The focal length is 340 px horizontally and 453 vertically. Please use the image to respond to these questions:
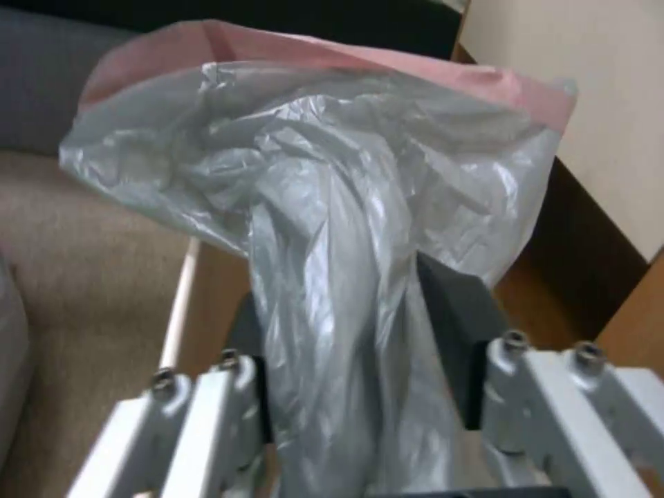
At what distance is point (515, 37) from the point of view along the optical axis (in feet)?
1.206

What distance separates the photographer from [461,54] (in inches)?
20.14

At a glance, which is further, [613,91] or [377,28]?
[377,28]

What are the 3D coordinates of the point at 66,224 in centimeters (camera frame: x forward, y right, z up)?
(57.9, -46.6, 3.6)

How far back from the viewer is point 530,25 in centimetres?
34.3

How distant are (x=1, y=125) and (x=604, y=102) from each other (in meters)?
0.908

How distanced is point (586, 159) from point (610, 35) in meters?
0.070

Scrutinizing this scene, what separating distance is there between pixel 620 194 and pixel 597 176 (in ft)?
0.072

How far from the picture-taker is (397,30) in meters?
0.584

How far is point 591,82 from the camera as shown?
0.879 feet

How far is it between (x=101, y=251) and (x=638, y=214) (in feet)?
2.232

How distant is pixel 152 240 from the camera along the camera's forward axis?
0.584 metres

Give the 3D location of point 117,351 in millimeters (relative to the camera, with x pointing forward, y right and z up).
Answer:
(468, -303, -105)

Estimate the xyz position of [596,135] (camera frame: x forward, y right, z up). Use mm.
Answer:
(263, 209, 69)

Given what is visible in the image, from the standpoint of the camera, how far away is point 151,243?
57.8 centimetres

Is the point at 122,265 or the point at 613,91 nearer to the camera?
the point at 613,91

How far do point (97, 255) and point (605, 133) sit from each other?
67.0cm

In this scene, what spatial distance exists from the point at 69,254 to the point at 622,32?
720 mm

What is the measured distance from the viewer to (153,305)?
511 millimetres

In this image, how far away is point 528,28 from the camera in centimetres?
34.6
